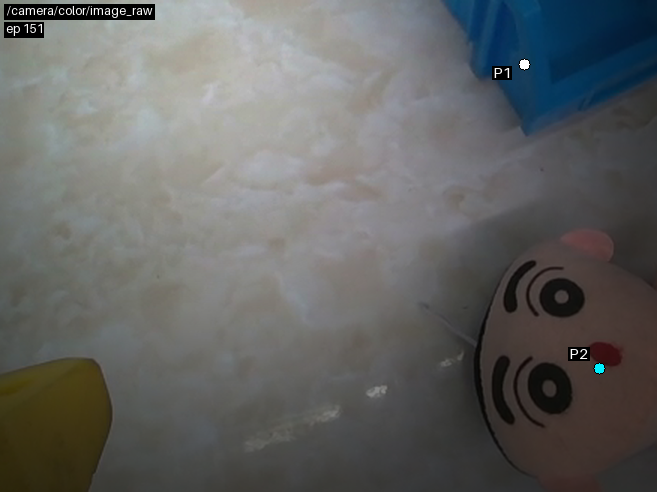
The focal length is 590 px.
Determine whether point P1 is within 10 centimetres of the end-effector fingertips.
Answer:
Nope
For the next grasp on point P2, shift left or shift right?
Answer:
Right
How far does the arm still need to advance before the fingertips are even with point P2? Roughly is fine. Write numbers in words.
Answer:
Fourteen centimetres
